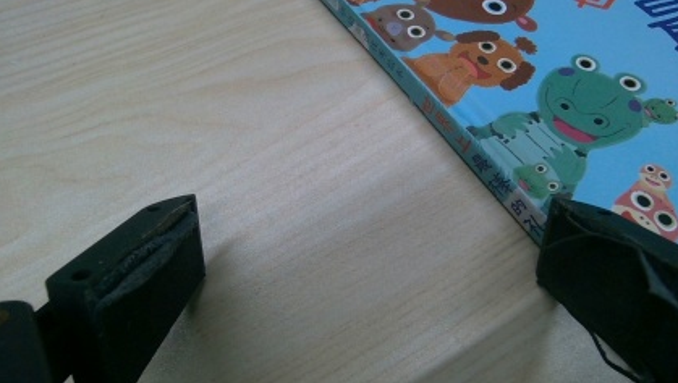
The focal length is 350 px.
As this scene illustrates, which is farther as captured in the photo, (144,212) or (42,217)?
(42,217)

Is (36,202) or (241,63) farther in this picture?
(241,63)

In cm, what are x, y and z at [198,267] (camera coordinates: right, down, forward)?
(-3.5, 1.9, 8.7)

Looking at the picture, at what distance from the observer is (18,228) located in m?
0.101

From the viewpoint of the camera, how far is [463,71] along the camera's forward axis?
0.376ft

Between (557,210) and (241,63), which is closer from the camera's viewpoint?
(557,210)

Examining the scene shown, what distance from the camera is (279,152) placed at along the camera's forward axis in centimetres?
11.4

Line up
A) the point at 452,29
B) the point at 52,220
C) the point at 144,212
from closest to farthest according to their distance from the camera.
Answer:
the point at 144,212, the point at 52,220, the point at 452,29

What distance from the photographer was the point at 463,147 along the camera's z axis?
11.2cm

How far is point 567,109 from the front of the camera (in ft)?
0.351

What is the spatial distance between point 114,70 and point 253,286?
0.333ft

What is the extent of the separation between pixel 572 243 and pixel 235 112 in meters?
0.106

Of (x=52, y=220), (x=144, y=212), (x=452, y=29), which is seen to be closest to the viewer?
(x=144, y=212)

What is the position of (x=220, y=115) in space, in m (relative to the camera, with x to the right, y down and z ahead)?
(-0.041, -0.026, 0.121)

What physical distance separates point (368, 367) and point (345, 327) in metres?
0.011

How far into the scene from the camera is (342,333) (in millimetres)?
89

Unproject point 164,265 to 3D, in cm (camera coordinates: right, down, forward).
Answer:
(-3.4, 1.5, 6.8)

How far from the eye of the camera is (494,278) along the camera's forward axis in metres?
0.097

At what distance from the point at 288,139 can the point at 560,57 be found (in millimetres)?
96

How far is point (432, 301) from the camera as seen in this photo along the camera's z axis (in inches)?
3.72

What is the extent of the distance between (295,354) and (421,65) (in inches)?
3.99

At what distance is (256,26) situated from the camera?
0.469ft

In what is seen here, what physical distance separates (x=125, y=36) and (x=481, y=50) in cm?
13.7
